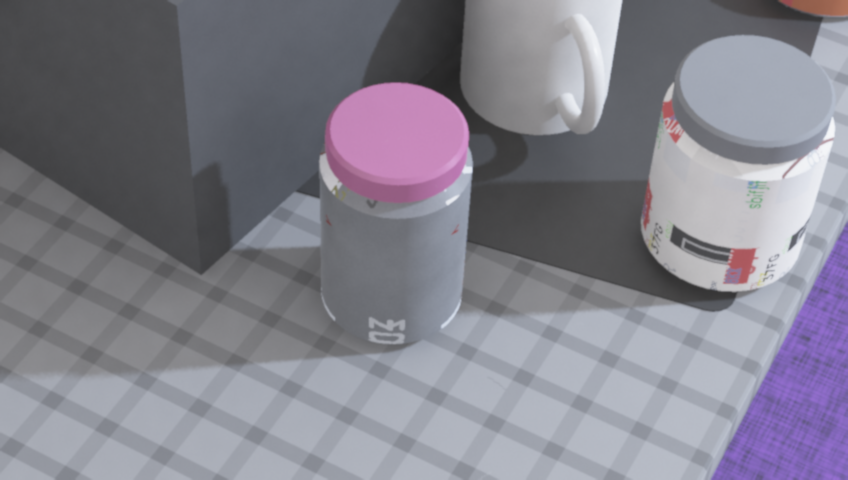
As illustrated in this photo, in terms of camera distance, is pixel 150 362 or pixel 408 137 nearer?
pixel 408 137

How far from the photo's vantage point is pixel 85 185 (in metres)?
0.864

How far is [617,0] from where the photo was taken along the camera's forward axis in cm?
87.5

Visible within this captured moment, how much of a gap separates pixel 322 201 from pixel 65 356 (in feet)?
0.470

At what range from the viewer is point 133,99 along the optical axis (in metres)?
0.786

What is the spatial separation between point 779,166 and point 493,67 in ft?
0.562

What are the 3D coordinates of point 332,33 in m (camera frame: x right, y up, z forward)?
(-0.043, 0.098, 0.837)

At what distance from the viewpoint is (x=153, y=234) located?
85.1 cm

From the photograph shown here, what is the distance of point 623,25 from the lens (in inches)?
38.40

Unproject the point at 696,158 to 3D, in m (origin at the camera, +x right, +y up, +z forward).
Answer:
(0.122, 0.036, 0.793)

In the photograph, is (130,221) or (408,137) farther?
(130,221)

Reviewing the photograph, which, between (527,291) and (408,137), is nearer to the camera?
(408,137)

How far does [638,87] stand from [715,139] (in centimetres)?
16.7

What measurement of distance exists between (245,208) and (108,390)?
0.112m

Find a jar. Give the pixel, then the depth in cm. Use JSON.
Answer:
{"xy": [394, 212], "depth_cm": 75.2}

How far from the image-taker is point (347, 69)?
0.868m

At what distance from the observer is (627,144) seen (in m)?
0.915

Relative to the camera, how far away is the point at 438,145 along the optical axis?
0.753 metres
